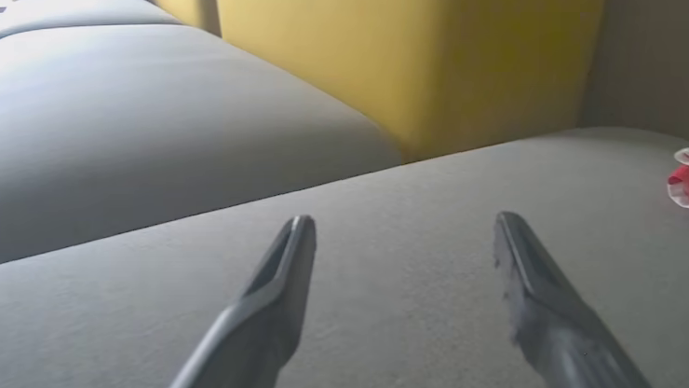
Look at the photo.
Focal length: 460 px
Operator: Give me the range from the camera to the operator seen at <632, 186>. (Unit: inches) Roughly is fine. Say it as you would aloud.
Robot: Not in this picture.
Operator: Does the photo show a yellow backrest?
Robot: Yes.
